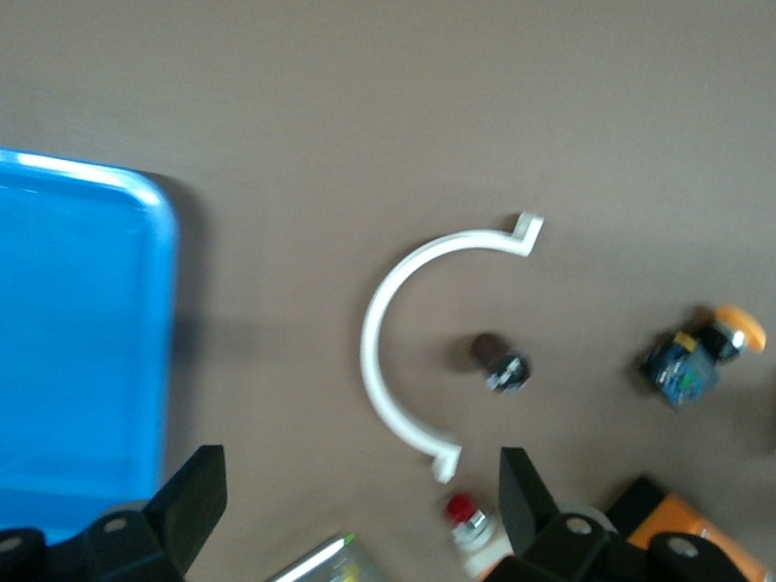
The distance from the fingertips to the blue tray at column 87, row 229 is 26.1 centimeters.
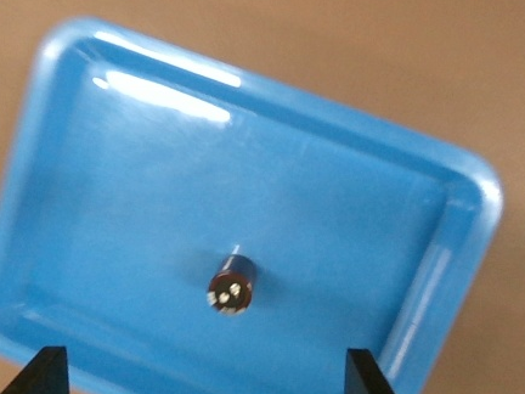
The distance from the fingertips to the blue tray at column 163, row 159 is 21.1 centimeters.
